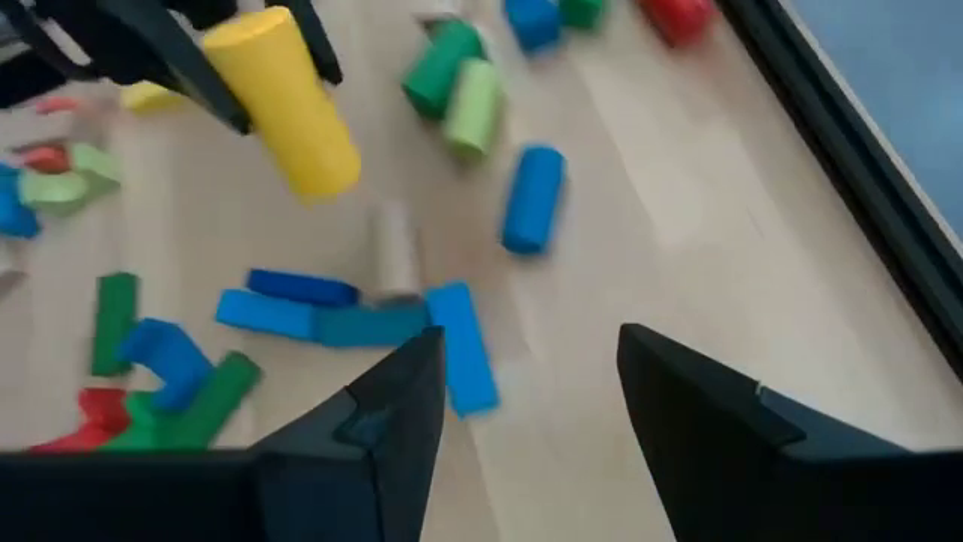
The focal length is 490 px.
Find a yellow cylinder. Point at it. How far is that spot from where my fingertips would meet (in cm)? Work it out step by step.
Where the fingertips would meet: at (526, 351), depth ~ 10.9 cm
Yellow cylinder: at (256, 47), depth ~ 14.7 cm
Ahead = object depth - fingertip depth = 14.7 - 10.9 = 3.8 cm
Right of the fingertips ~ -7.8 cm
Down from the fingertips ~ -8.5 cm
Distance = sqrt(ahead**2 + right**2 + down**2) = sqrt(3.8**2 + (-7.8)**2 + (-8.5)**2) = 12.1 cm
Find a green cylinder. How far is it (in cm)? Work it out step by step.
Pixel: (473, 110)
Opposite edges: (461, 158), (487, 62)
Span in the image = sqrt((487 - 461)**2 + (158 - 62)**2) = 99 px
Actual span ~ 6.6 cm
Distance from the camera = focal length * actual span / span in the image = 490 * 6.6 / 99 = 32.7 cm
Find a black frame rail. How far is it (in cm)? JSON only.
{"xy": [918, 253], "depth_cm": 23.9}
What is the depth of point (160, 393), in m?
0.311
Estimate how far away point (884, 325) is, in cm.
24.9
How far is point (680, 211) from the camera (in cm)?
29.1
